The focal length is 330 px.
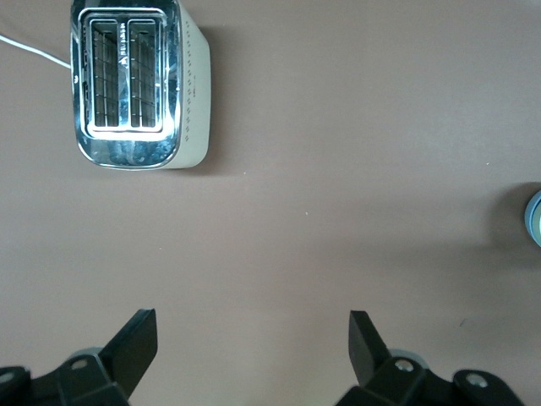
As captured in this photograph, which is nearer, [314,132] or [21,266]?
[314,132]

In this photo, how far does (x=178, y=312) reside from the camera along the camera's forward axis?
0.667 metres

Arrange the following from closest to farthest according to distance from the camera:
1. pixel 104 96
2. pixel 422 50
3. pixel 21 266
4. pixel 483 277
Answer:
pixel 104 96 → pixel 422 50 → pixel 483 277 → pixel 21 266

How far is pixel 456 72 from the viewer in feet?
1.884

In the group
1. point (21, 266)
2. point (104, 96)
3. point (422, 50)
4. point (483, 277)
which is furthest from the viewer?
point (21, 266)

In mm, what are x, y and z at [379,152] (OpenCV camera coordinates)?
(196, -99, 600)

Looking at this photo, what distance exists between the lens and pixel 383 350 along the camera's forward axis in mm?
116

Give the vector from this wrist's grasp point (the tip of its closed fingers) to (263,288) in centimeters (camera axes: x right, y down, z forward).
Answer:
(-0.9, 10.0, 48.5)

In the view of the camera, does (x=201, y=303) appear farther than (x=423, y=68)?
Yes

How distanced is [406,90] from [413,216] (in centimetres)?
23.0

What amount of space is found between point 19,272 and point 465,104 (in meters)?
0.934

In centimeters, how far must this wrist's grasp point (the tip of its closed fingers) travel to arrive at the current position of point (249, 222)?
47.2

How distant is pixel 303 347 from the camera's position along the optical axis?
0.659 metres

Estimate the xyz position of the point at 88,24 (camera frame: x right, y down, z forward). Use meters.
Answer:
(-0.252, -0.248, 0.443)

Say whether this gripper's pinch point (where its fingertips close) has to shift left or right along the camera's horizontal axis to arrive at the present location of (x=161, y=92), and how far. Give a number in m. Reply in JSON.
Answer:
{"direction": "left", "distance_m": 0.141}

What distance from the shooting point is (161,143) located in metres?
0.451

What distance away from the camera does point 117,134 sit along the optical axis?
1.490 ft

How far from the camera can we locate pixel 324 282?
0.639 metres

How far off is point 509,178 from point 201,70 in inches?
22.57

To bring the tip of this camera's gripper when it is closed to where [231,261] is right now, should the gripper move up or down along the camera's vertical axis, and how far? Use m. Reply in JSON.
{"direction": "down", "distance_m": 0.046}

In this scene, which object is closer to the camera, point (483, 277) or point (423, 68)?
point (423, 68)

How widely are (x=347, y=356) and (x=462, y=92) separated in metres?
0.544

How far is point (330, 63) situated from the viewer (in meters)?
0.587

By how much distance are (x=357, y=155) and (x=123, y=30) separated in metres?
0.417

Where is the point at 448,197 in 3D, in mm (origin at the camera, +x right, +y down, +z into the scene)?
(324, -17, 603)

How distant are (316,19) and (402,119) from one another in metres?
0.236

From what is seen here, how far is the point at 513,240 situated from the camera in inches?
23.81
